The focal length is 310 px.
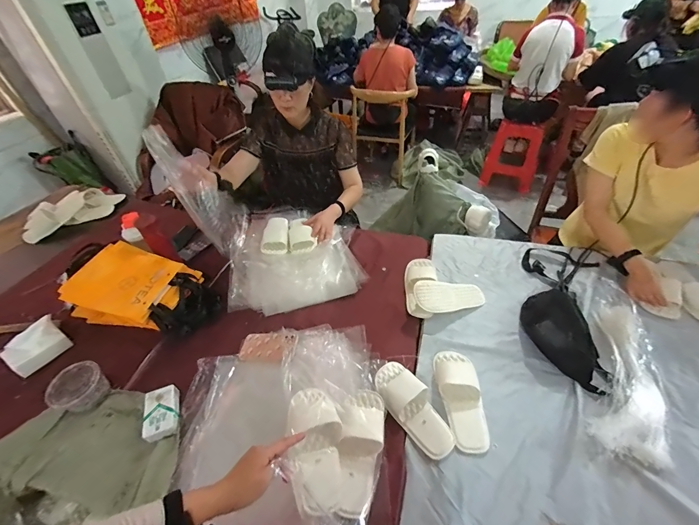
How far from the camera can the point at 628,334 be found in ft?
2.521

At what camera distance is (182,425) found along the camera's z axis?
72.8cm

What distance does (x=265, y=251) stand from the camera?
3.497 ft

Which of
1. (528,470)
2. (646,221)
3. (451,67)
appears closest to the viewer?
(528,470)

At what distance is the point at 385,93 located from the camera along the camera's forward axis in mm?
2067

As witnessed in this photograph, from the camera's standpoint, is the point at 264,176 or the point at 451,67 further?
the point at 451,67

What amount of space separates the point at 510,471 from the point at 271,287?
0.741m

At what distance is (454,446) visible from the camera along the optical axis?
667 millimetres

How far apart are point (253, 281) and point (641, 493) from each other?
3.255 feet

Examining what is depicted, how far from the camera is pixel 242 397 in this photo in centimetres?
74.5

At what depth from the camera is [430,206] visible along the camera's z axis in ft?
4.834

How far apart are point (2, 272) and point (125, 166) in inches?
36.07

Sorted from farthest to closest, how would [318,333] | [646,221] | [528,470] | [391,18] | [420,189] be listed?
[391,18] → [420,189] → [646,221] → [318,333] → [528,470]

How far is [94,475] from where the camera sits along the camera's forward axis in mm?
690

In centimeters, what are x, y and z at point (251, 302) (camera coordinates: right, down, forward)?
(-29.9, 12.2, 95.4)

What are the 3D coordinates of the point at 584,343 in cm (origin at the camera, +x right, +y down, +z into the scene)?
(56.3, 19.4, 74.8)

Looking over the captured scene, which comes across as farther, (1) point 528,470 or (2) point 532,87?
(2) point 532,87

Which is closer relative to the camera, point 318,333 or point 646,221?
point 318,333

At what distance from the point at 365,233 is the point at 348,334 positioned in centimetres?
45.7

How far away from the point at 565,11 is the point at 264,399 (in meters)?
2.375

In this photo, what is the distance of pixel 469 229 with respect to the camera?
1.188 m

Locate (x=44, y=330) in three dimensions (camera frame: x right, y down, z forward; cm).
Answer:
(-83.6, 18.7, 85.5)

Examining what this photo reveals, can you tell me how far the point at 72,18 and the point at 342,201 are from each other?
58.78 inches
